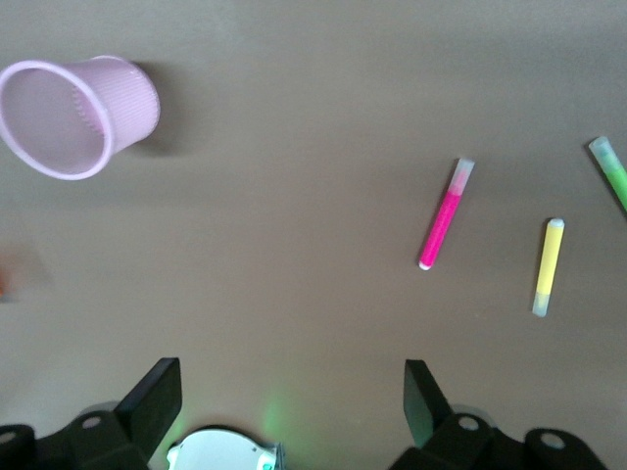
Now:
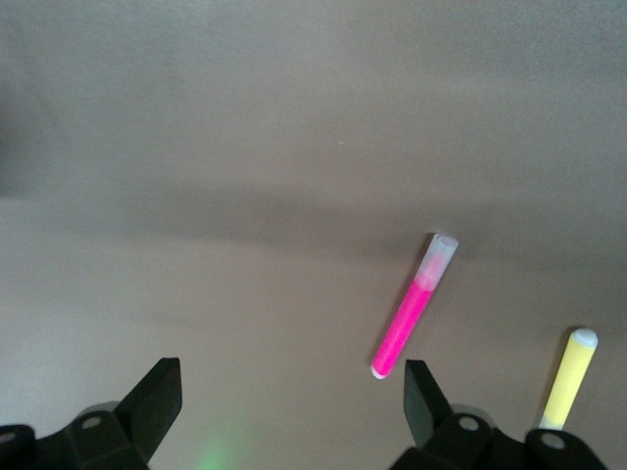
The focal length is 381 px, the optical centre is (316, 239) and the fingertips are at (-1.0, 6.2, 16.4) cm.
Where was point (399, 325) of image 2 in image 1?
[439, 225]
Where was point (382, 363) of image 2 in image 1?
[428, 257]
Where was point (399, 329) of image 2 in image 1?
[439, 228]
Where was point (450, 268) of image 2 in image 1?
[470, 181]
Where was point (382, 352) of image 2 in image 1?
[428, 247]
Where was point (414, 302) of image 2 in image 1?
[449, 205]
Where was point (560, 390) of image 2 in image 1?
[545, 265]
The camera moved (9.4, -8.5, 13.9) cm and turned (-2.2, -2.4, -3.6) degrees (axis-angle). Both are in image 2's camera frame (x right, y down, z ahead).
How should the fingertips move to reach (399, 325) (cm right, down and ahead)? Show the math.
Same point in image 1: (439, 225)
Lens distortion: small
Without the rotation = (439, 225) rotated by (2.2, 2.4, 3.6) degrees = (458, 218)
Disparity in y = 218 − 325 = -107 px
Pixels from centre = 218 − 239 = -21 px
Depth = (focal length × move down − pixels from centre × move ahead) / disparity = (381 × (-8.5) − (-21) × 13.9) / (-107) = (-3238.5 − (-291.9)) / (-107) = -2946.6 / (-107) = 27.5 cm
Right of the camera = (x − centre x) × depth / focal length = (399 − 316) × 27.5 / 381 = 6.0 cm
Down from the camera = (y − centre y) × depth / focal length = (325 − 239) × 27.5 / 381 = 6.2 cm
Offset = (right, down, depth) − fingertips = (6.0, 6.2, 27.5) − (-1.0, 6.2, 16.4) = (7.0, 0.0, 11.1) cm
Between the fingers? no
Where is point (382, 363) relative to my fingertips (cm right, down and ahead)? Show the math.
Same point in image 1: (428, 257)
Lens distortion: small
Without the rotation = (428, 257) rotated by (2.2, 2.4, 3.6) degrees = (444, 250)
Disparity in y = 250 − 363 = -113 px
Pixels from centre = 250 − 239 = 11 px
Depth = (focal length × move down − pixels from centre × move ahead) / disparity = (381 × (-8.5) − 11 × 13.9) / (-113) = (-3238.5 − 152.9) / (-113) = -3391.4 / (-113) = 30.0 cm
Right of the camera ≈ 5.3 cm
Down from the camera ≈ 9.9 cm
Offset = (right, down, depth) − fingertips = (5.3, 9.9, 30.0) − (-1.0, 6.2, 16.4) = (6.3, 3.7, 13.6) cm
Between the fingers? no
